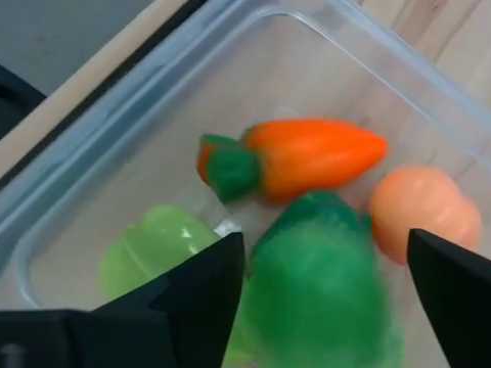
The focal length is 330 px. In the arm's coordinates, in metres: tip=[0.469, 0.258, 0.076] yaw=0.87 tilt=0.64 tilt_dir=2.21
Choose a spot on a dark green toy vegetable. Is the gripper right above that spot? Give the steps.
Dark green toy vegetable: at (315, 271)
Where the gripper would land: (321, 246)
Error right in the picture ≈ -0.002 m
Error up in the picture ≈ -0.008 m
Picture right, in the arm's axes = (cos(yaw), sin(yaw)) = (cos(0.87), sin(0.87)) = (0.645, 0.764)
Picture up, in the arm's axes = (-sin(yaw), cos(yaw)) = (-0.764, 0.645)
Move = error right · picture right + error up · picture up = -0.002 · (0.645, 0.764) + (-0.008) · (-0.764, 0.645) = (0.005, -0.007) m
Target = tip + move = (0.469, 0.258) + (0.005, -0.007) = (0.474, 0.251) m
Distance to move = √(0.005² + (-0.007)²) = 0.009 m
Lined up (within 0.02 m)? 0.009 < 0.02, so yes
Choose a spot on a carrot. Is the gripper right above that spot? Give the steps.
Carrot: at (306, 154)
Where the gripper would land: (321, 246)
Error right in the picture ≈ -0.001 m
Error up in the picture ≈ 0.041 m
Picture right, in the arm's axes = (cos(yaw), sin(yaw)) = (cos(0.87), sin(0.87)) = (0.645, 0.764)
Picture up, in the arm's axes = (-sin(yaw), cos(yaw)) = (-0.764, 0.645)
Move = error right · picture right + error up · picture up = -0.001 · (0.645, 0.764) + 0.041 · (-0.764, 0.645) = (-0.032, 0.026) m
Target = tip + move = (0.469, 0.258) + (-0.032, 0.026) = (0.437, 0.284) m
Distance to move = √((-0.032)² + 0.026²) = 0.041 m
Lined up (within 0.02 m)? 0.041 ≥ 0.02, so no
